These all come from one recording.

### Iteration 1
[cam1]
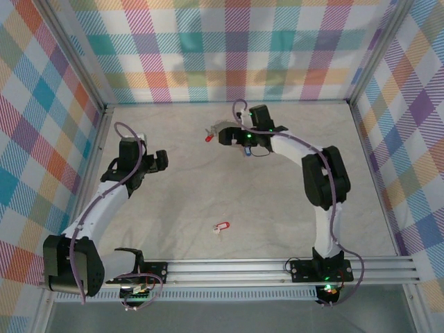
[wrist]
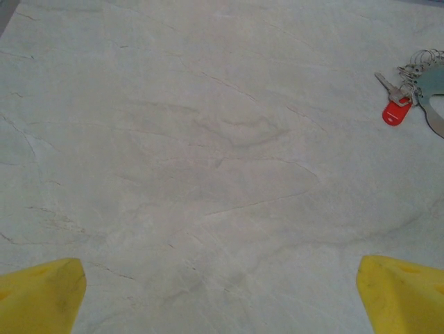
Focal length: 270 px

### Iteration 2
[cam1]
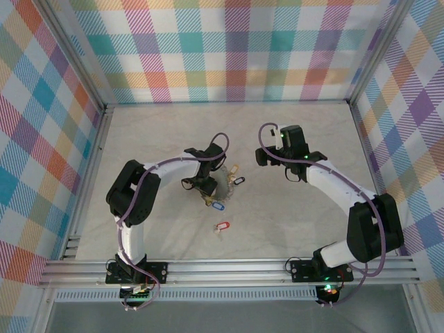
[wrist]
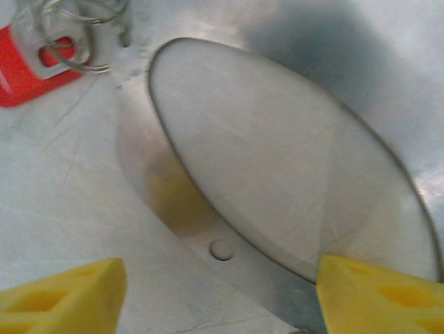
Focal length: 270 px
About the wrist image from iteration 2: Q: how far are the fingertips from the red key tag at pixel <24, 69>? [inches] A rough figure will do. 4
